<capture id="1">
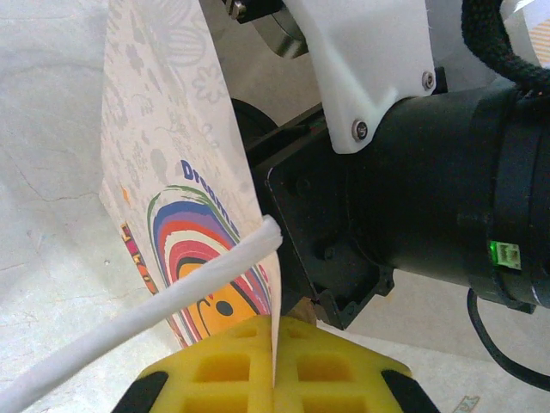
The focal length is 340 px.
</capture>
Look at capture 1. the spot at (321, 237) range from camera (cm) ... 9.8
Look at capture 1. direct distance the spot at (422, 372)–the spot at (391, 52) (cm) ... 42.6
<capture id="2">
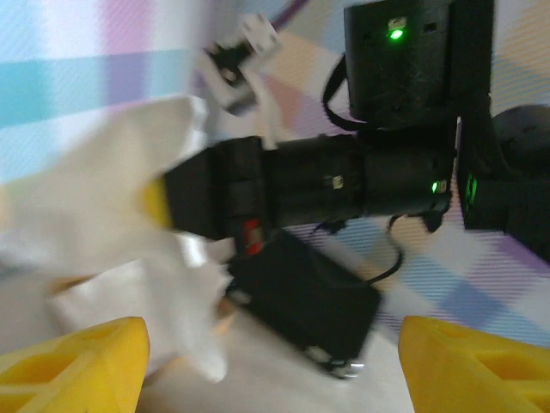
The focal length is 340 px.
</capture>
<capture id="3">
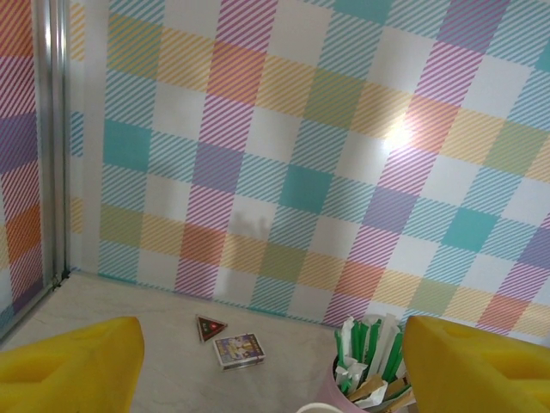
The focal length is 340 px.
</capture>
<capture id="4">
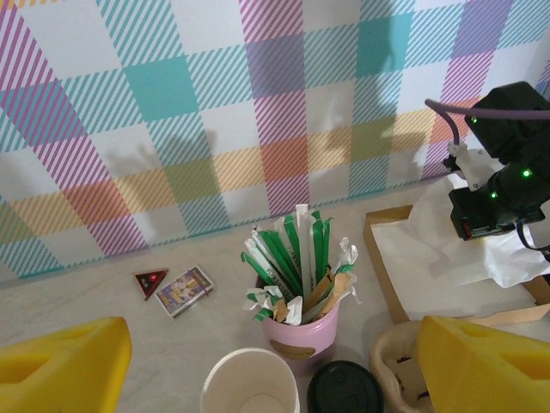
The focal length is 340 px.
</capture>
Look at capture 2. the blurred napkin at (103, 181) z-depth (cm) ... 23.5
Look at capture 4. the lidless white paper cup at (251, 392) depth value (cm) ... 38.9
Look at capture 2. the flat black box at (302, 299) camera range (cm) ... 62.4
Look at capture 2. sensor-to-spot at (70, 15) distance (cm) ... 45.0
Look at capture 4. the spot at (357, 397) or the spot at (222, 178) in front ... spot at (357, 397)
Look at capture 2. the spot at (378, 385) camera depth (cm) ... 60.4
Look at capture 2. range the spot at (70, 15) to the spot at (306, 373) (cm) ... 65.4
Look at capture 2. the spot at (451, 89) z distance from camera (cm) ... 17.1
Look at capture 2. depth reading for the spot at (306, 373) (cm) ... 58.3
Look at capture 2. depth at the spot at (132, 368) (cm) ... 8.5
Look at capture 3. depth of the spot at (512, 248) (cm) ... 70.0
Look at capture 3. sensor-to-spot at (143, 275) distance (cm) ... 75.3
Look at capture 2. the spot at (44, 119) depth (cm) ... 49.7
